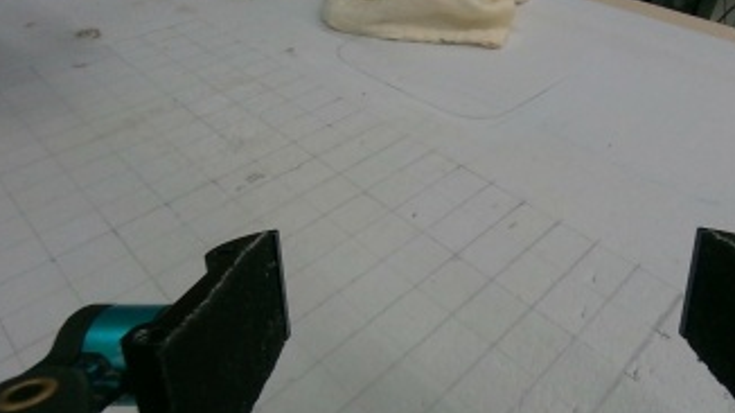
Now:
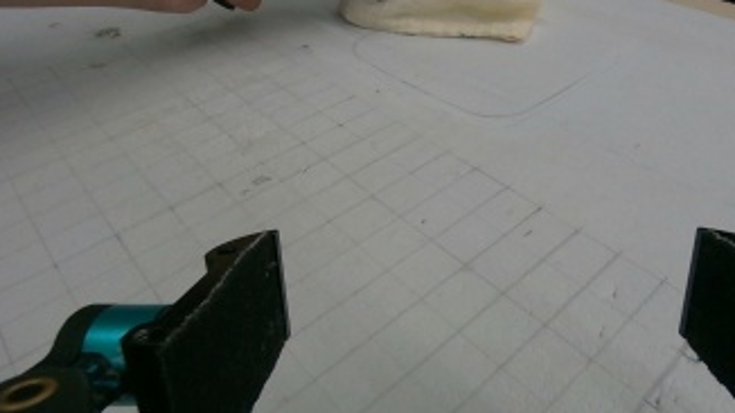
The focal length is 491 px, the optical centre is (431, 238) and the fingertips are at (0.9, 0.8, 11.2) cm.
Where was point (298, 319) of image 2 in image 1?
[298, 309]
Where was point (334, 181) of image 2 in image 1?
[327, 178]
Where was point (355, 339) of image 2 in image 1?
[354, 323]
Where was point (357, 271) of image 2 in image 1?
[353, 261]
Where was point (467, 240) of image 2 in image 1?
[456, 231]
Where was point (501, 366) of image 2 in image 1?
[493, 344]
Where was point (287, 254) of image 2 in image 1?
[285, 249]
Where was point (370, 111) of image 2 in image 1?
[358, 112]
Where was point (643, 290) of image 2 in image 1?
[620, 274]
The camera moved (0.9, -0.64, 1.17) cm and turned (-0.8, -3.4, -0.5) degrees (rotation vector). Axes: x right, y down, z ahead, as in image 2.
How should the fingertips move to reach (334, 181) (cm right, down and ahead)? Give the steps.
Same point in image 1: (327, 178)
Lens distortion: small
Without the rotation = (327, 178) rotated by (0.8, 3.4, 0.5) degrees = (357, 171)
Shift in x = 357 - 334 = 23 px
Pixels from centre = 357 - 431 = -74 px
Depth = (focal length · move right - pixels from centre · move ahead) / shift = (491 · 0.9 - (-74) · 1.17) / 23 = (441.9 - (-86.58)) / 23 = 528.48 / 23 = 23.0 cm
Right of the camera = (x - centre x) · depth / focal length = (334 - 431) · 23.0 / 491 = -4.5 cm
Down from the camera = (y - centre y) · depth / focal length = (181 - 238) · 23.0 / 491 = -2.7 cm
From the fingertips = (right, down, depth) - fingertips = (-4.5, -2.7, 23.0) - (0.9, 0.8, 11.2) = (-5.4, -3.5, 11.8) cm
Would the fingertips close on that exact spot? no
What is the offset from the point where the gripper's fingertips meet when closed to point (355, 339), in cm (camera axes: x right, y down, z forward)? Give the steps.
Same point in image 1: (354, 323)
Lens distortion: small
Without the rotation = (354, 323) rotated by (0.8, 3.4, 0.5) degrees = (383, 315)
Shift in x = 383 - 355 = 28 px
Pixels from centre = 383 - 431 = -48 px
Depth = (focal length · move right - pixels from centre · move ahead) / shift = (491 · 0.9 - (-48) · 1.17) / 28 = (441.9 - (-56.16)) / 28 = 498.06 / 28 = 17.8 cm
Right of the camera = (x - centre x) · depth / focal length = (355 - 431) · 17.8 / 491 = -2.8 cm
Down from the camera = (y - centre y) · depth / focal length = (339 - 238) · 17.8 / 491 = 3.7 cm
From the fingertips = (right, down, depth) - fingertips = (-2.8, 3.7, 17.8) - (0.9, 0.8, 11.2) = (-3.7, 2.9, 6.6) cm
Would the fingertips close on that exact spot? no
